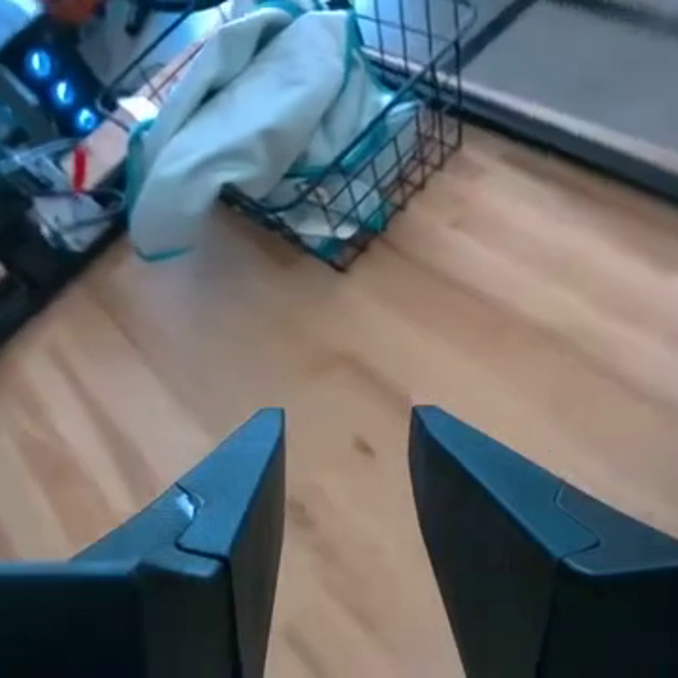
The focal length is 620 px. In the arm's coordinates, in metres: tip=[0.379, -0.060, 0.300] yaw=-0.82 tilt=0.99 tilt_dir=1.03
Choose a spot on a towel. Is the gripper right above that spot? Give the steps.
Towel: pixel (275, 100)
Spot straight below the gripper: (531, 639)
Error right in the image: about -0.099 m
Error up in the image: about 0.348 m
Image right, in the arm's axes = (cos(yaw), sin(yaw)) = (cos(-0.82), sin(-0.82)) = (0.682, -0.731)
Image up, in the arm's axes = (-sin(yaw), cos(yaw)) = (0.731, 0.682)
Move = error right * image right + error up * image up = -0.099 * (0.682, -0.731) + 0.348 * (0.731, 0.682) = (0.187, 0.310) m
Target = tip + move = (0.379, -0.060) + (0.187, 0.310) = (0.566, 0.250) m
Length of the move = sqrt(0.187^2 + 0.310^2) = 0.362 m
Lined up (within 0.02 m)? 0.362 >= 0.02, so no
